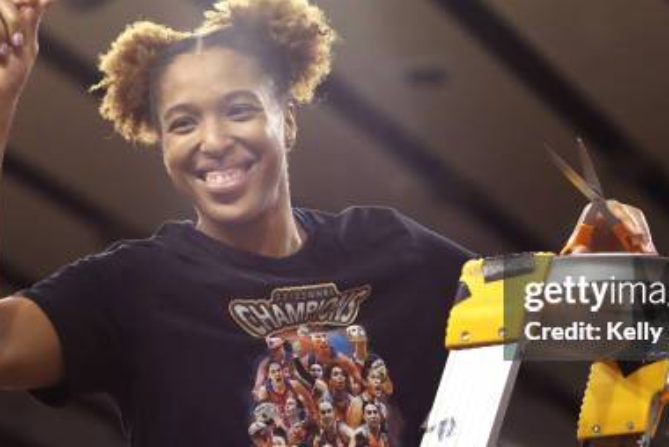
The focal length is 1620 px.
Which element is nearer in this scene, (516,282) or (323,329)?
(516,282)

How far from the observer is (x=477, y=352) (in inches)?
70.5

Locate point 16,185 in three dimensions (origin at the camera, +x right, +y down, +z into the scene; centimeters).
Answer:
(-145, -17, 751)

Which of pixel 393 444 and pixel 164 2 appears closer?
pixel 393 444

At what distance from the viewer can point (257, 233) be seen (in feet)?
8.31

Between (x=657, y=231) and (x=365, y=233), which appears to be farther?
(x=657, y=231)

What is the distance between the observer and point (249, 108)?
2.59m

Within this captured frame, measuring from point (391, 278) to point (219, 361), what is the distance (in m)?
0.29

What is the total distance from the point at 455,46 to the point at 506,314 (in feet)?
15.5

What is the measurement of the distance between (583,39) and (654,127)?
0.84 meters

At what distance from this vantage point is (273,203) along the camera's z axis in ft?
8.36

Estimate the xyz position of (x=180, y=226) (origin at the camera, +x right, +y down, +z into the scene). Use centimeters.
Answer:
(-24, 0, 253)

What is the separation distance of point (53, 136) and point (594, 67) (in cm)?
233

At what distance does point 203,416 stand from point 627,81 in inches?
182

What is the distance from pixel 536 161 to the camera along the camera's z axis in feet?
24.0

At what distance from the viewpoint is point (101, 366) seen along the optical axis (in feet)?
7.60

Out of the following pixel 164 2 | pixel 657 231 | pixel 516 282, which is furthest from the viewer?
pixel 657 231

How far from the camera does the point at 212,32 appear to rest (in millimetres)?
2611

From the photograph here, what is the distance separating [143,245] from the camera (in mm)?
2460

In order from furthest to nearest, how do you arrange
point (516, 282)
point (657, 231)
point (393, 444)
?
point (657, 231) → point (393, 444) → point (516, 282)

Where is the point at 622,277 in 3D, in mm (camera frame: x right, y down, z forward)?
(320, 60, 1796)

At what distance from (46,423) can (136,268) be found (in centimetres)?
808

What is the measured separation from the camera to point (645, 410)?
6.29 feet
